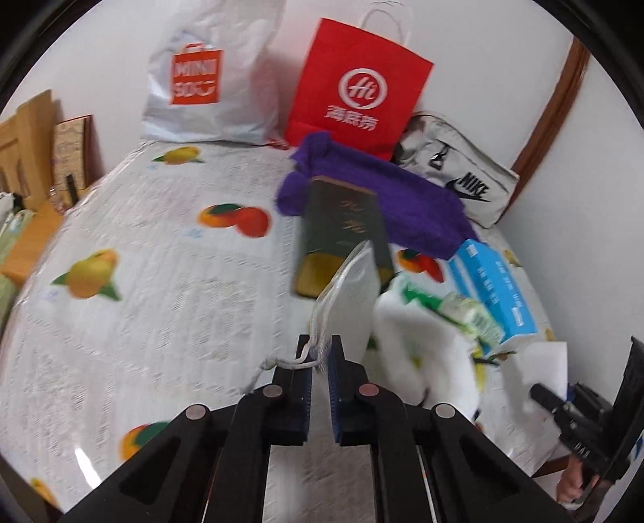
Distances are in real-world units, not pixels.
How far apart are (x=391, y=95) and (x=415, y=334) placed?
435mm

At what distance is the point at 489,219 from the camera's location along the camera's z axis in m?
0.512

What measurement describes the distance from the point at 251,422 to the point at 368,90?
49.3 centimetres

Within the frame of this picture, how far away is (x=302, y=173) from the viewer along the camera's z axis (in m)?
0.306

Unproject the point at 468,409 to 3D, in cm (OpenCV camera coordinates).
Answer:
(10.7, 9.3, 13.4)

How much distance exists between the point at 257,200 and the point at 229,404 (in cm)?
23.7

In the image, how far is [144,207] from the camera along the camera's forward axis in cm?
23.1

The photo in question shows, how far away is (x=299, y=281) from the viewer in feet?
0.695

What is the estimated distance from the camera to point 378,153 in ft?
1.492

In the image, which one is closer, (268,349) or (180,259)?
(268,349)

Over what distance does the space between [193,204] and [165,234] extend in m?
0.059

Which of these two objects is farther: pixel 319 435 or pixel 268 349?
pixel 268 349

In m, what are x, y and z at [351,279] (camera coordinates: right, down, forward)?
(0.019, 0.000, 0.141)

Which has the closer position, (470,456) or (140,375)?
(470,456)

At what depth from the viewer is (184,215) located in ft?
0.797

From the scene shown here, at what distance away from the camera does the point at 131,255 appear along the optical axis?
0.625ft

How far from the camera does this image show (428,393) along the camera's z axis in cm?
14.7

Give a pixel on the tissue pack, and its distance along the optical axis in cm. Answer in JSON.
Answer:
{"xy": [490, 290], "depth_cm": 25.9}

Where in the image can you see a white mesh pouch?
(349, 294)
